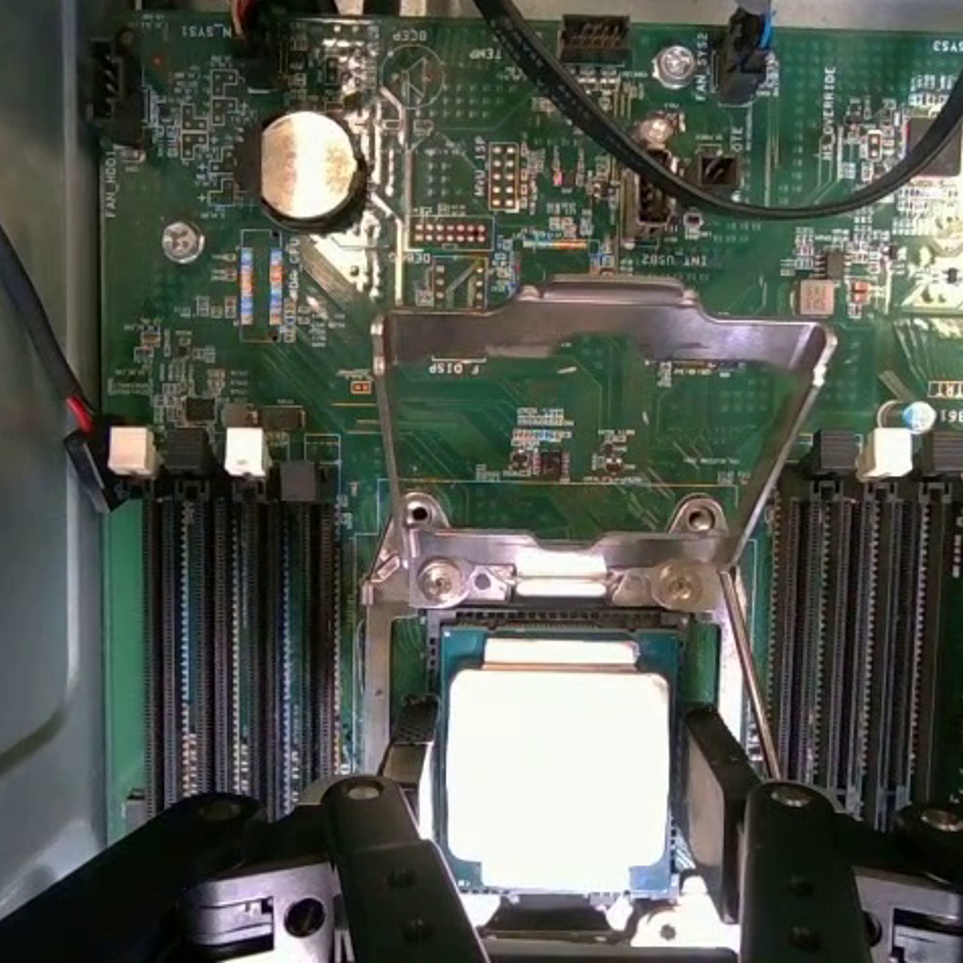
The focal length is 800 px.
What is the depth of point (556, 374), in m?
0.157
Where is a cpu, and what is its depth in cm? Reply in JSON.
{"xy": [554, 779], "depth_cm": 15.3}
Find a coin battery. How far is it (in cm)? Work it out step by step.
Position in the image: (311, 169)
Opposite edges: (313, 112), (313, 232)
Size in pixels = 232 - 112 = 120 px
Physical size ≈ 2.2 cm
Distance = focal length × physical size / size in pixels = 800 × 2.2 / 120 = 14.7 cm
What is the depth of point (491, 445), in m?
0.158
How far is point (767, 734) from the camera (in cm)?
15.7
